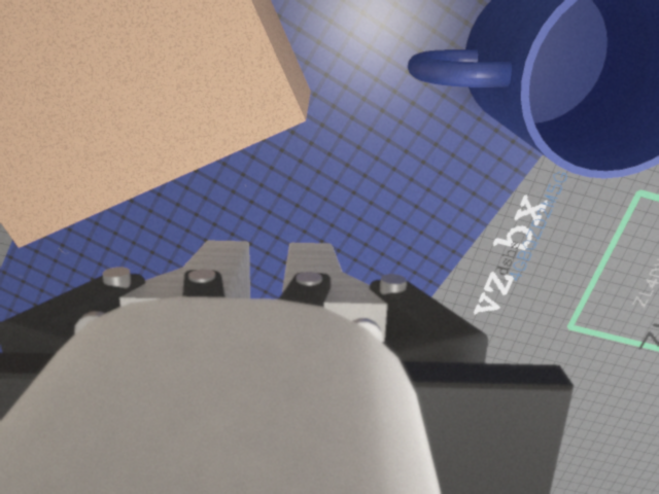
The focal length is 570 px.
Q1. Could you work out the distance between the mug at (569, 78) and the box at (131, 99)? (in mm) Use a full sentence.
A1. As the crow flies, the mug at (569, 78) to the box at (131, 99) is 223mm.

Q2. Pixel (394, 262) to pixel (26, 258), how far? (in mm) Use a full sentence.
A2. The distance separating pixel (394, 262) and pixel (26, 258) is roughly 226mm.

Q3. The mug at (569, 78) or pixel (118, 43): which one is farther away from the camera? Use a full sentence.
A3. For the mug at (569, 78) versus pixel (118, 43), the deeper object is the mug at (569, 78).

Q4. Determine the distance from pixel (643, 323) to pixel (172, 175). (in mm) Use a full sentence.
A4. Measured point to point, pixel (643, 323) and pixel (172, 175) are 310mm apart.

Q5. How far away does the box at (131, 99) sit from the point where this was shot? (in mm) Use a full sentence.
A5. From the viewpoint of this photo, the box at (131, 99) is 229mm away.

